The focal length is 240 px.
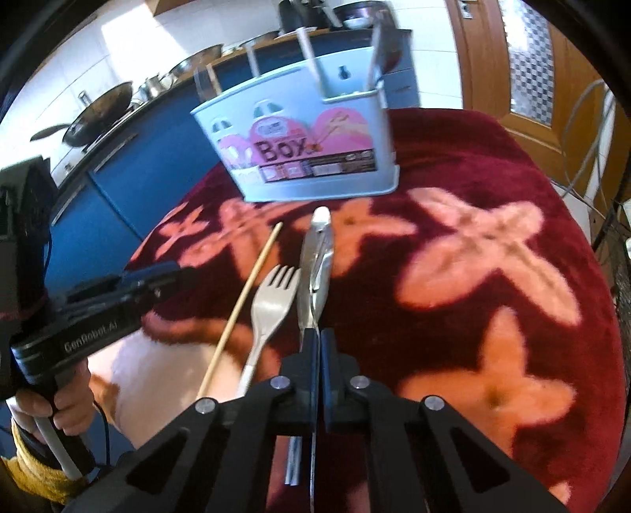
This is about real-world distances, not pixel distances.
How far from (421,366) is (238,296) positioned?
0.463 feet

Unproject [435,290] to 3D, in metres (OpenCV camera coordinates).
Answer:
(0.075, 0.010, 0.139)

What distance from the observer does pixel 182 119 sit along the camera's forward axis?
501 mm

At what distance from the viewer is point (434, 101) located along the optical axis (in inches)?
43.12

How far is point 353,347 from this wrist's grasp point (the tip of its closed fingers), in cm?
2.2

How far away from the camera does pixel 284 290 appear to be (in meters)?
0.168

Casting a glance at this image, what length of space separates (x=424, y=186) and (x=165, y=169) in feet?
2.184

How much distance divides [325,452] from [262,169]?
0.832 feet

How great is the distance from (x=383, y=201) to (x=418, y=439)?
0.193 meters

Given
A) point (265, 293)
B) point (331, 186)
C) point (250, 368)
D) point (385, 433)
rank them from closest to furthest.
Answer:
point (385, 433) → point (250, 368) → point (265, 293) → point (331, 186)

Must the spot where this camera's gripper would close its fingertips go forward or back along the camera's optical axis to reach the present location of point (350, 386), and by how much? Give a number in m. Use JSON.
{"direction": "back", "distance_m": 0.053}

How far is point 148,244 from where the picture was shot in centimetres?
29.5

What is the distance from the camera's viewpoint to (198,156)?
1.956 feet

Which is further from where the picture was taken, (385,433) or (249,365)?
(249,365)

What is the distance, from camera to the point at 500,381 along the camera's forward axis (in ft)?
0.304

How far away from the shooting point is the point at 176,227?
0.995 feet

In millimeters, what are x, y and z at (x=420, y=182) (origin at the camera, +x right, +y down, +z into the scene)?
(106, -93, 218)

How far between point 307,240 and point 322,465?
0.153 meters

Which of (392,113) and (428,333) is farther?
(392,113)

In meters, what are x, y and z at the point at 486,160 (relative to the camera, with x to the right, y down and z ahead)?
(0.206, -0.138, 0.216)

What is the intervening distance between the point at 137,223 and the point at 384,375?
2.421ft

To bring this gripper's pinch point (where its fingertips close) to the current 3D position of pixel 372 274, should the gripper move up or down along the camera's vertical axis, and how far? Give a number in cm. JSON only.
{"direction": "up", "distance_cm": 3.6}

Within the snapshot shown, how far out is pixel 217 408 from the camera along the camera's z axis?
65 millimetres

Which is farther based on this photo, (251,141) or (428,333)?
(251,141)

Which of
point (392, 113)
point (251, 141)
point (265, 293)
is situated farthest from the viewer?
point (392, 113)

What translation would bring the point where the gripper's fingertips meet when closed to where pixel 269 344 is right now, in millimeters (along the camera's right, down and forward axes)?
(-32, 9, 23)

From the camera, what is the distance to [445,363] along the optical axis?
0.111m
